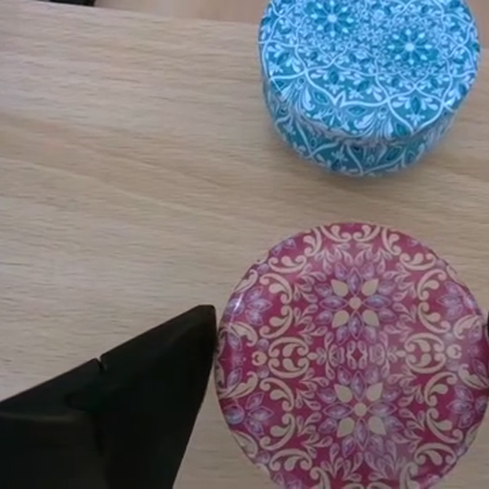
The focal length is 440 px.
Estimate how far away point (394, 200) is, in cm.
15.0
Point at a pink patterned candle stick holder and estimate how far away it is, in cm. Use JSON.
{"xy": [353, 374], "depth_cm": 9.6}
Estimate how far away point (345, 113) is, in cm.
11.6
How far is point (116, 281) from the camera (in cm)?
14.0
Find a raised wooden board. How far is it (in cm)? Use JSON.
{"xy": [74, 204], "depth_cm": 14.7}
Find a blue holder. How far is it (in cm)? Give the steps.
Position in the image: (368, 75)
Endpoints: (262, 87), (472, 87)
Apparent size = 472 - 262 = 210 px
Real size ≈ 5.8 cm
Distance = focal length * real size / apparent size = 440 * 5.8 / 210 = 12.2 cm
